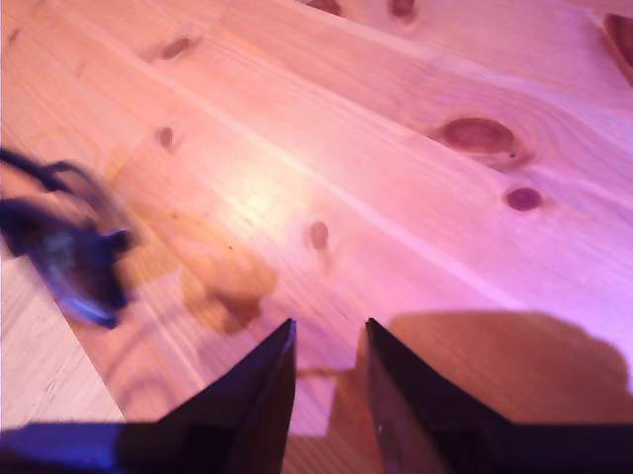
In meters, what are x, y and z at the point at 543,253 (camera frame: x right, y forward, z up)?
(0.093, 0.190, -0.006)

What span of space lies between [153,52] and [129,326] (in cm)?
22.9

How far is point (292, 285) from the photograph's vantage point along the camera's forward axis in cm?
23.9

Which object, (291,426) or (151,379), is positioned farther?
(151,379)

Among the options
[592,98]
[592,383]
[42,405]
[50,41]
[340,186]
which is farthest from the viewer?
[50,41]

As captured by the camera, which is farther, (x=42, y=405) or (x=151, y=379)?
(x=42, y=405)

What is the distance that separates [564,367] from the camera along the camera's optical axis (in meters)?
0.173

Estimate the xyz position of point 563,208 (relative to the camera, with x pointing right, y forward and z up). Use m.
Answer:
(0.103, 0.193, 0.013)

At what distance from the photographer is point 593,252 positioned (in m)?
0.182

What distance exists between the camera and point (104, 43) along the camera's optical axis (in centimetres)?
41.4

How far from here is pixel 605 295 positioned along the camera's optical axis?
175mm

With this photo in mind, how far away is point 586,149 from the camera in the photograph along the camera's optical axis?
19.7 cm

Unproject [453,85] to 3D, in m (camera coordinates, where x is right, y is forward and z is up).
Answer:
(0.069, 0.238, 0.082)

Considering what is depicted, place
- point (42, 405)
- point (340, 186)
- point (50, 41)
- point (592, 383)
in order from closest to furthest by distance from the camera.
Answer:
point (592, 383) < point (340, 186) < point (42, 405) < point (50, 41)

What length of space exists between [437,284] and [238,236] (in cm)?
12.2

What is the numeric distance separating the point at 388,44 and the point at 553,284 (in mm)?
167

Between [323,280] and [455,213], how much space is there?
2.89 inches

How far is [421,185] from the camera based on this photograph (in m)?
0.226

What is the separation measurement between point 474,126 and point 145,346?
8.78 inches

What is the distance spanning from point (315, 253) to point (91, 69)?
31.1 cm

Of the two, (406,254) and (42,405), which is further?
(42,405)

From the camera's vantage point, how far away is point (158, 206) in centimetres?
30.7

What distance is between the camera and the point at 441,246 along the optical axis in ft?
0.691
